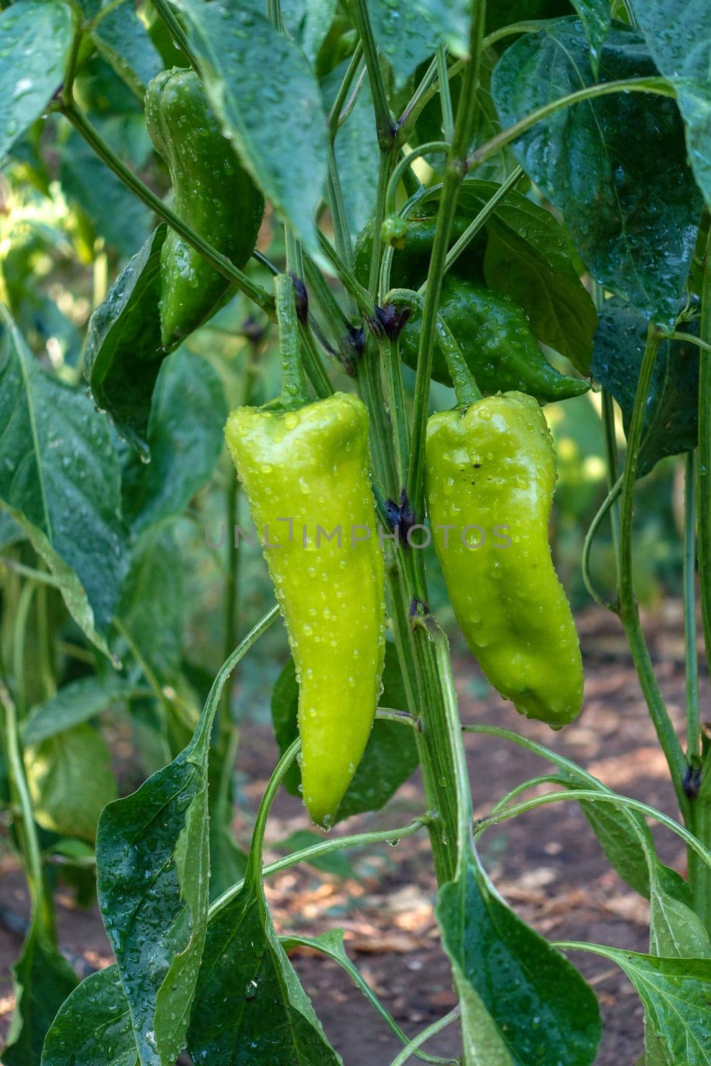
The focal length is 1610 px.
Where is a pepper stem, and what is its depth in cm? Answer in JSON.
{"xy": [289, 344], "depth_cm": 48.8}
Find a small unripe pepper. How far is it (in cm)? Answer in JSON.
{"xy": [319, 573], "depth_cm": 48.6}
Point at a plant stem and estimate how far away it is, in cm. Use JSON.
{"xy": [627, 580], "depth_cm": 59.8}
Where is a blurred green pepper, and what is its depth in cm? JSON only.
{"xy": [198, 202], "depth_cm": 53.8}
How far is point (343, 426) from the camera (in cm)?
47.3
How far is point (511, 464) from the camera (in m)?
0.507
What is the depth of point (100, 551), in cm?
63.6
